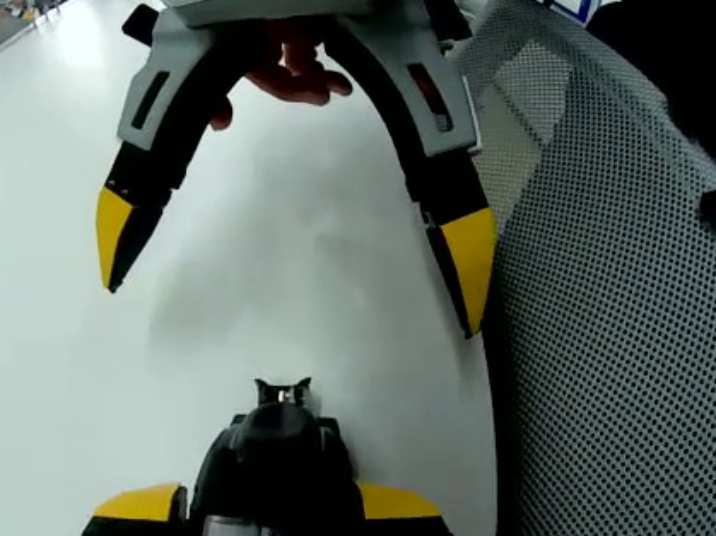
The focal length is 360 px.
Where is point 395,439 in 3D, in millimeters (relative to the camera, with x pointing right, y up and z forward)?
(21, -82, 163)

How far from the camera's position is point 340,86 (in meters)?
0.188

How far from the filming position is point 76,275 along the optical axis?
18.2cm

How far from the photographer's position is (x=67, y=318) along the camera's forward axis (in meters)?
0.165

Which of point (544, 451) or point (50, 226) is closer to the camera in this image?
point (544, 451)

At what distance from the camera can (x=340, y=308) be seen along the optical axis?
197mm

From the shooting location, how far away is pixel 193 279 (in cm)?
19.3

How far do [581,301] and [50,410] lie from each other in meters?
0.312

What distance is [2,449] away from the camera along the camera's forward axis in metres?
0.110

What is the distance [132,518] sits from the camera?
0.202 ft

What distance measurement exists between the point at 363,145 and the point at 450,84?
169 mm

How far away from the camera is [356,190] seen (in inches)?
9.83

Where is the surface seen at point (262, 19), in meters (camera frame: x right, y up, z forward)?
(-0.030, 0.100, 0.116)

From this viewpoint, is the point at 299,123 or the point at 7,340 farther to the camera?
the point at 299,123

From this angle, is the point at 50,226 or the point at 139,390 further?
the point at 50,226

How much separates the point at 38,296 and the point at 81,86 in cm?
34.6

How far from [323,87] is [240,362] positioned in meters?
0.148

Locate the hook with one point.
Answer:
[282, 396]
